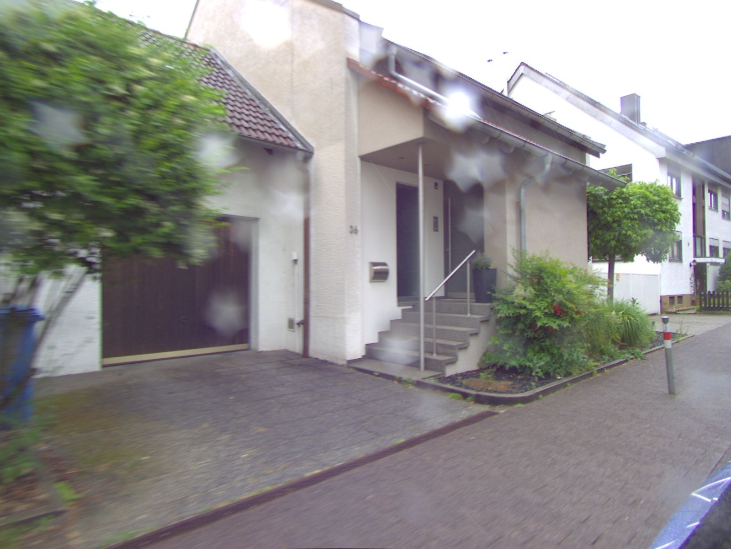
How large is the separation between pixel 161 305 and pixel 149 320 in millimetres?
298

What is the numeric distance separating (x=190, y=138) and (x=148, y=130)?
0.28 m

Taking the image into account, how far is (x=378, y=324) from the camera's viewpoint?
25.5 ft

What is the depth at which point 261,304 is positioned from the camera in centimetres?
805

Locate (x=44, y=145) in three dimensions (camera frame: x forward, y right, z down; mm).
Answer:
(2410, -1775, -683)

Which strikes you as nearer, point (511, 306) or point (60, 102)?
point (60, 102)

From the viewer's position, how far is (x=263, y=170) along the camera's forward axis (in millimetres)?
8129

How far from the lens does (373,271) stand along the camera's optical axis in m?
7.69

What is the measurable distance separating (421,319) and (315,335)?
6.09ft

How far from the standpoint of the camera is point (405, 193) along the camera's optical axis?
26.8 ft

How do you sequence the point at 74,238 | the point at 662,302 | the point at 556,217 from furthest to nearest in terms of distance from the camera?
the point at 662,302, the point at 556,217, the point at 74,238

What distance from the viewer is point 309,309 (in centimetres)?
773

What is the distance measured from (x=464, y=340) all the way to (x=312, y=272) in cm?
270

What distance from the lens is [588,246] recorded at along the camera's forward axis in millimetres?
11096

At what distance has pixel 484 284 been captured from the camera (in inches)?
299

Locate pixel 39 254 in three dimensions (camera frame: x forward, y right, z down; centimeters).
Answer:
(240, -179, -10)

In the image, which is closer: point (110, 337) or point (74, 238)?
point (74, 238)

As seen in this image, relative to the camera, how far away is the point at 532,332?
6.71 meters

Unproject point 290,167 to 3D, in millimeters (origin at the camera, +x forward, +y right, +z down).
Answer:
(8298, -1380, -1905)

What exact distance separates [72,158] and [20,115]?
1.01 feet

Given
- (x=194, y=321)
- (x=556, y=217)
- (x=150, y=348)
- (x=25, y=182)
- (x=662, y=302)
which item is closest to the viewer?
(x=25, y=182)

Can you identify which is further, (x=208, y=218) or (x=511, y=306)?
(x=208, y=218)

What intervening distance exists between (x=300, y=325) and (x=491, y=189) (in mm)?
4080
